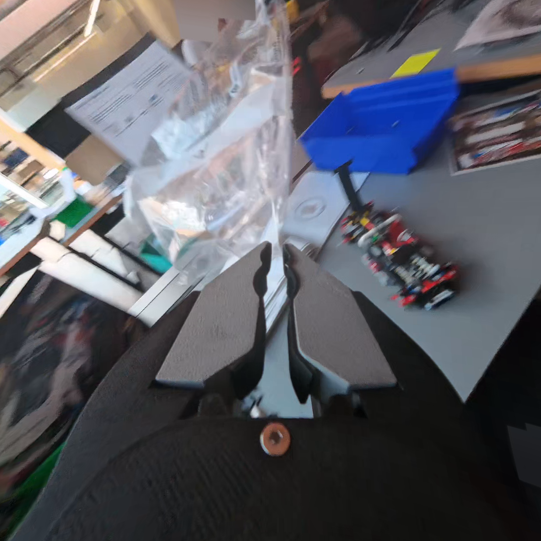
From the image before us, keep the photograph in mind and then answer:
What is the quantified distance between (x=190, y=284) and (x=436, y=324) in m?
0.588

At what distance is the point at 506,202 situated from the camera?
1.284 feet

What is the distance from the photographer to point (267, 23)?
0.187 m

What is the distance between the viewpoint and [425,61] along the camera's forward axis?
614mm

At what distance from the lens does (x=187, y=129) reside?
0.525 ft

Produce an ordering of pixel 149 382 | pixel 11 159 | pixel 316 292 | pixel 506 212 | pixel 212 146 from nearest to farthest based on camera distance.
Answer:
1. pixel 149 382
2. pixel 316 292
3. pixel 212 146
4. pixel 506 212
5. pixel 11 159

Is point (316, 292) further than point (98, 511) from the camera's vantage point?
Yes

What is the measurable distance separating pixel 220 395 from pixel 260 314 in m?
0.029

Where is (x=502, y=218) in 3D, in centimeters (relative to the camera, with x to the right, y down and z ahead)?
(37.3, -8.4, 38.1)

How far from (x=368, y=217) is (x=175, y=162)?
0.402 metres

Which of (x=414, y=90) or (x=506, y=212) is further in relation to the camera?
(x=414, y=90)

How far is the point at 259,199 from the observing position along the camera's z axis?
14.2 cm

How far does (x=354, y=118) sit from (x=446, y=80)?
0.242m

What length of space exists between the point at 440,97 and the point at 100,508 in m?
0.774

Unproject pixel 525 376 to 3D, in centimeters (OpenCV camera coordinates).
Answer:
(37.1, 15.3, 34.6)

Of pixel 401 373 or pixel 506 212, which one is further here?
pixel 506 212

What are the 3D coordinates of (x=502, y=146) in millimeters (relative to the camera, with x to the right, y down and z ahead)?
(444, -238, 451)

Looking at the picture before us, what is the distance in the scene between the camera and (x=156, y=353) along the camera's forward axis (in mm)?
73

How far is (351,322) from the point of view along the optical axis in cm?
8.1

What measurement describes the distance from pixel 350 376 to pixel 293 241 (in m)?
0.481

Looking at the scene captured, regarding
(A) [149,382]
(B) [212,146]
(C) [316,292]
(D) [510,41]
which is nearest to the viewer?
(A) [149,382]

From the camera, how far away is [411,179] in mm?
517

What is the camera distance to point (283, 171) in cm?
13.5
